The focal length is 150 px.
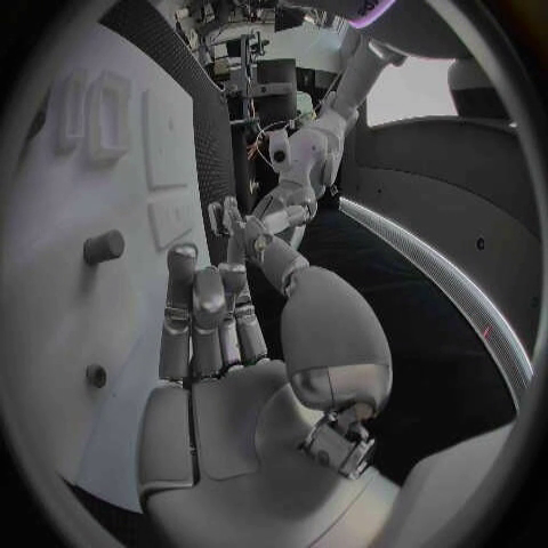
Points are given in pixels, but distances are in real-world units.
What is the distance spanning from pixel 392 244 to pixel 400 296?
2.646ft

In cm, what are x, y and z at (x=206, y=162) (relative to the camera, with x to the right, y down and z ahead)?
(-16.3, -22.9, 33.6)

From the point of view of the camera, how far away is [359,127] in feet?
5.316

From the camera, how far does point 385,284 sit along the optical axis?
1150mm

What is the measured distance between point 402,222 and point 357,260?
27.10 inches

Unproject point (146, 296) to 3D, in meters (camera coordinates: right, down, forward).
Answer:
(-0.146, 0.021, 0.148)

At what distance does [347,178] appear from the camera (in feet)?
7.577

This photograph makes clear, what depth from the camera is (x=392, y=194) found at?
1.392 meters

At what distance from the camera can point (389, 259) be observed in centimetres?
137.3

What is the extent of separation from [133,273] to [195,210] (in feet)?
0.638

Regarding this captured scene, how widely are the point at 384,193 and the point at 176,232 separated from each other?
86.86 inches

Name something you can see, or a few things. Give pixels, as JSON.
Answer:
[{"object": "peg", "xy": [103, 246]}]

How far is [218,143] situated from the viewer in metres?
0.426

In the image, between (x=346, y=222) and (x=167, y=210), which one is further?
(x=346, y=222)

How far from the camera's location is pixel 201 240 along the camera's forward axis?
0.323 metres

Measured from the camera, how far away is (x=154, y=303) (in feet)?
0.536

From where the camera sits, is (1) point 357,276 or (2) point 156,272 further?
(1) point 357,276

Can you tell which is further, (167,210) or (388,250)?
(388,250)
